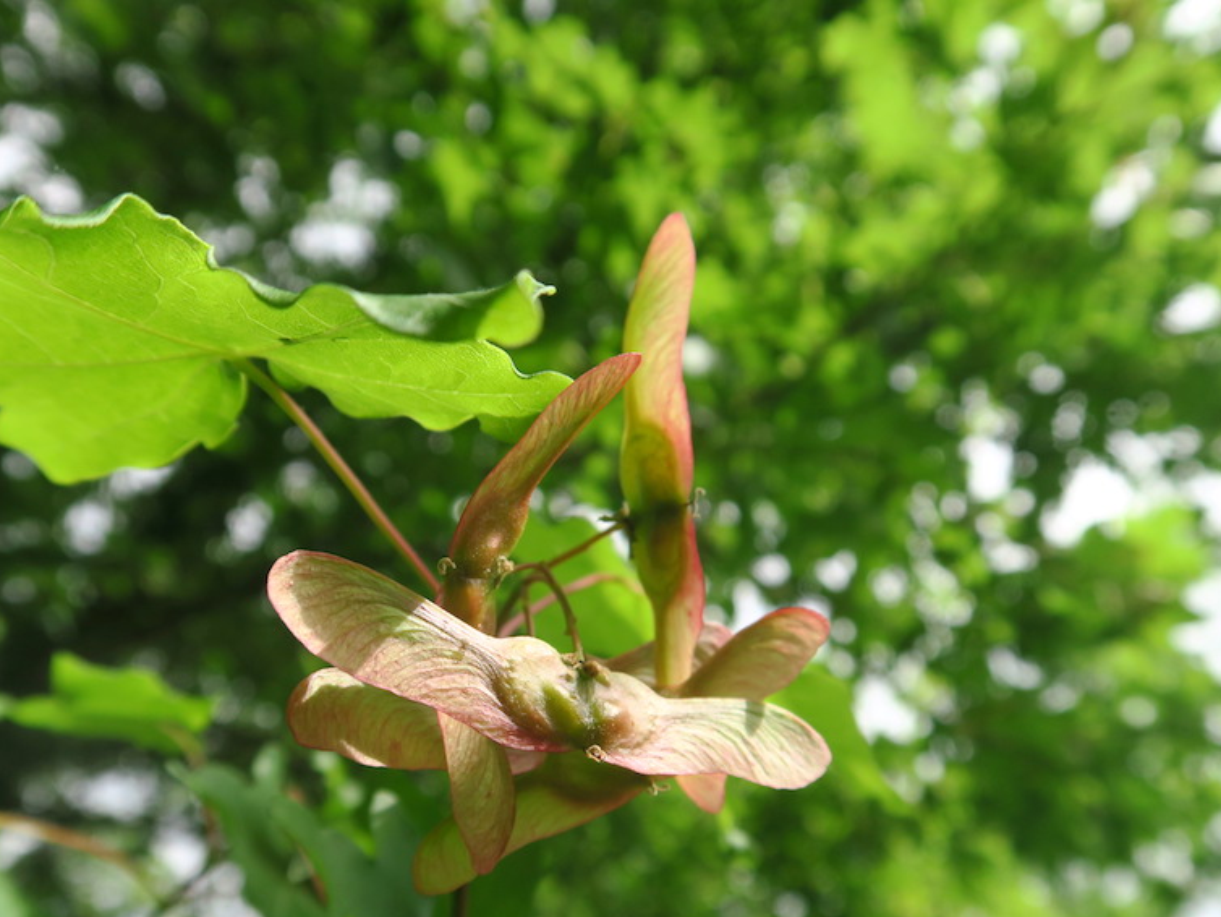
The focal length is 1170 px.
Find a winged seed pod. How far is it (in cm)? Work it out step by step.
Position in the image: (531, 702)
Edge pixels: (308, 678), (828, 755)
Size in pixels = sqrt((828 - 308)**2 + (755 - 678)**2) = 526 px
Real size ~ 4.9 cm
Depth = focal length * real size / size in pixels = 1170 * 4.9 / 526 = 10.9 cm
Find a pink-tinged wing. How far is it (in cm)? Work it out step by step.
Position in the image: (663, 451)
Edge pixels: (659, 227), (669, 684)
Size in pixels = sqrt((669 - 659)**2 + (684 - 227)**2) = 457 px
Real size ~ 4.8 cm
Depth = focal length * real size / size in pixels = 1170 * 4.8 / 457 = 12.3 cm
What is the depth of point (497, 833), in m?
0.108
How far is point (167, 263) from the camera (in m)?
0.115
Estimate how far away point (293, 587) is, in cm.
10.4
